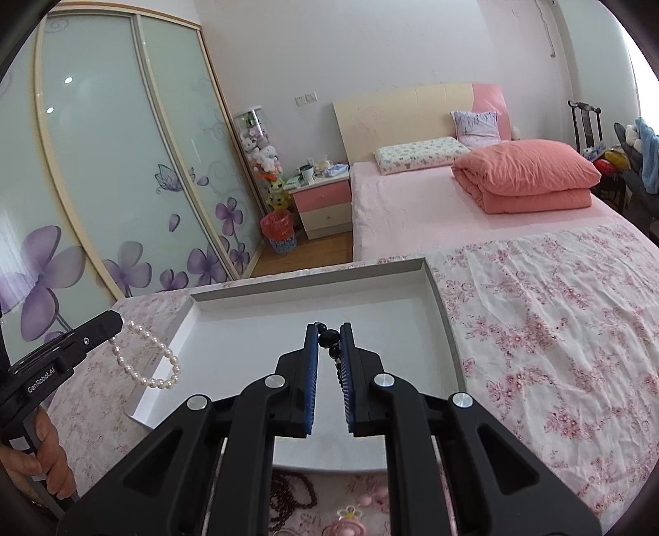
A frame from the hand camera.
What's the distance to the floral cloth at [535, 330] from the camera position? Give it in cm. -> 18
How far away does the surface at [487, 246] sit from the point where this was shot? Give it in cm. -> 30
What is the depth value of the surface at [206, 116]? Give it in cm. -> 153
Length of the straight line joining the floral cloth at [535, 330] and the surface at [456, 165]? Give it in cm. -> 131
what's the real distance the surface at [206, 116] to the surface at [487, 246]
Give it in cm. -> 202
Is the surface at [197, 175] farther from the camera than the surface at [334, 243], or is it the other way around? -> surface at [334, 243]
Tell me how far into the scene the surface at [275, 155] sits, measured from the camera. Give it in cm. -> 191
